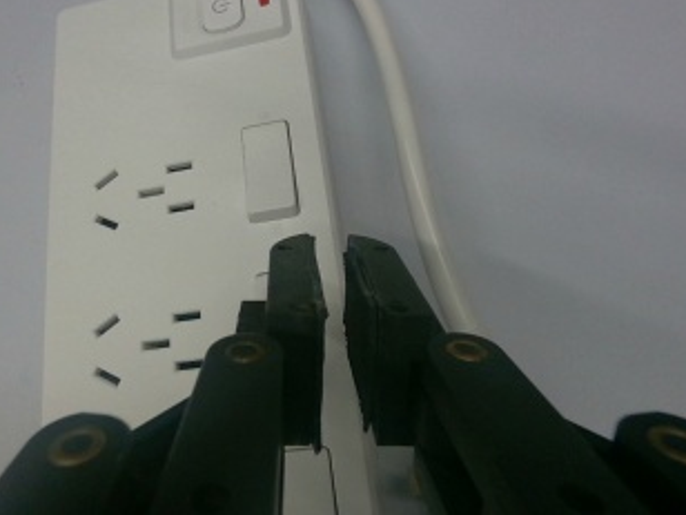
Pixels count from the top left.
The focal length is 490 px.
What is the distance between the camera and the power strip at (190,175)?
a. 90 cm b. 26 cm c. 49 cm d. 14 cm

d

